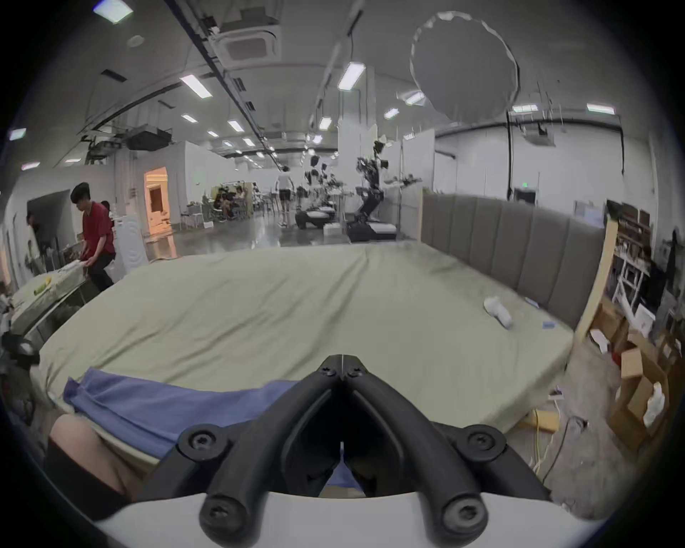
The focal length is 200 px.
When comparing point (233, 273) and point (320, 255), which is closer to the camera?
point (233, 273)

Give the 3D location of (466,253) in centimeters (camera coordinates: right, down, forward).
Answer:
(64.1, -10.9, 92.2)

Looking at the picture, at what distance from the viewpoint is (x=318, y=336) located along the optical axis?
45.0cm

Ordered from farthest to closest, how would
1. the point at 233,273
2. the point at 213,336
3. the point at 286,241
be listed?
1. the point at 286,241
2. the point at 233,273
3. the point at 213,336

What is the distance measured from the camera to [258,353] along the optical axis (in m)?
0.39

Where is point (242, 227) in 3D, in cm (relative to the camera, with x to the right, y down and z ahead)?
(-263.0, -122.7, 483.3)

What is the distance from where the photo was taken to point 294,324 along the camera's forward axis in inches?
19.32

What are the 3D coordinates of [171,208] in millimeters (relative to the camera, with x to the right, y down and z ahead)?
(-6028, -2313, 5233)

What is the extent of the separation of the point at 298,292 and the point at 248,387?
0.38 m

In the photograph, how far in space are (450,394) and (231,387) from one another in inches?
15.59

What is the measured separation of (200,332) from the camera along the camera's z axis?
42.5 centimetres

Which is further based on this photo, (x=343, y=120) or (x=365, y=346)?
(x=343, y=120)

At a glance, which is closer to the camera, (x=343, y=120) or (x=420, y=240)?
(x=420, y=240)

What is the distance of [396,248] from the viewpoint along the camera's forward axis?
118.5 cm

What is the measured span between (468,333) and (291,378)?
1.442 ft

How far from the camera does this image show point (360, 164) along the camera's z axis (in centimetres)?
562.4

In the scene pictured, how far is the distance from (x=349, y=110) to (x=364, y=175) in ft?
14.14

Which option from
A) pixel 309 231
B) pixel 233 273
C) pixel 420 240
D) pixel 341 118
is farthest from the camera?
pixel 341 118

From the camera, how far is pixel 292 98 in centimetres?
567.1

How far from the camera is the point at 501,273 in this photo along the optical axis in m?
0.71

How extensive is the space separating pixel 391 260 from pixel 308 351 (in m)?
0.68

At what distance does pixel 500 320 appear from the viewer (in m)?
0.48

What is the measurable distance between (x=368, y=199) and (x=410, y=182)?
64.6 centimetres
